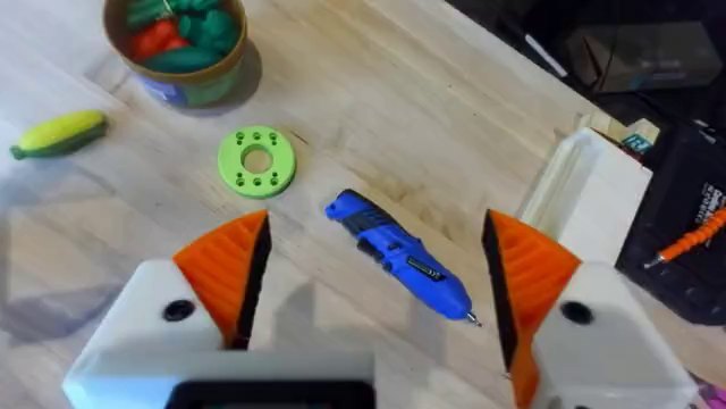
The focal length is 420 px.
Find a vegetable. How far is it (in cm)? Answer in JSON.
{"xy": [59, 134], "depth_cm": 44.3}
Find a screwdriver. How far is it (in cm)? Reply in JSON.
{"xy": [396, 256], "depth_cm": 47.3}
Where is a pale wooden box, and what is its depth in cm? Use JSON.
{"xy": [590, 194], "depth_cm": 53.1}
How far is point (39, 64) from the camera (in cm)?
48.9
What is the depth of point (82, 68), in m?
0.498
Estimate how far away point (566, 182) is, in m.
0.541
